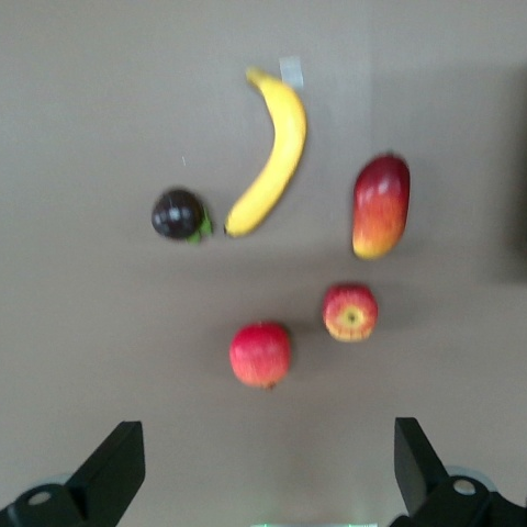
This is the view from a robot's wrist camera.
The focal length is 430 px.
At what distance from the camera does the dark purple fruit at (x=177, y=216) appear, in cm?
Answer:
About 47.9 centimetres.
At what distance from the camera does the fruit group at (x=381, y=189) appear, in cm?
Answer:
About 46.5 centimetres.
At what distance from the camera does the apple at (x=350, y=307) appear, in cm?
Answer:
About 49.8 centimetres.
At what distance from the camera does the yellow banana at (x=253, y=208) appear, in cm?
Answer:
About 49.3 centimetres.
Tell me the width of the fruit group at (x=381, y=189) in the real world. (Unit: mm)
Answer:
About 60 millimetres across.
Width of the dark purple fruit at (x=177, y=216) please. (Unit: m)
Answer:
Maybe 0.053 metres.
